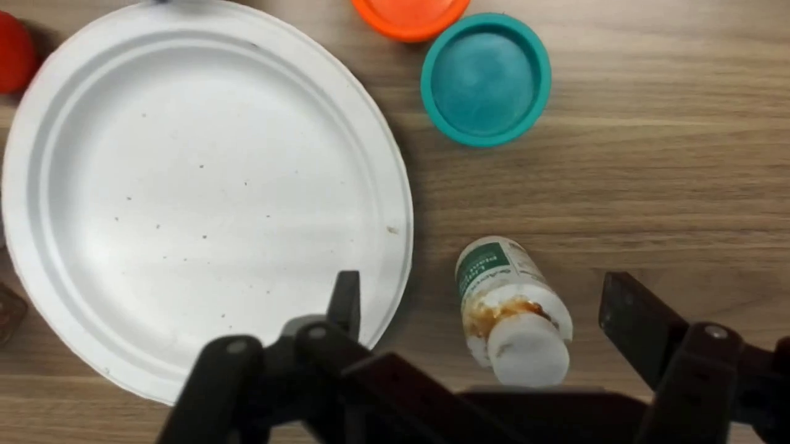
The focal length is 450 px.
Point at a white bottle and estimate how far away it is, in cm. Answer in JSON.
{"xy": [514, 312], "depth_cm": 16.8}
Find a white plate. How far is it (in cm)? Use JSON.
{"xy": [207, 184], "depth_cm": 24.9}
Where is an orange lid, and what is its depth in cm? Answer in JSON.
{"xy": [410, 20], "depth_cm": 17.6}
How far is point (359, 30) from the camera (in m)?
0.228
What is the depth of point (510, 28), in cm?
17.3
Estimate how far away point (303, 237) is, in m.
0.253
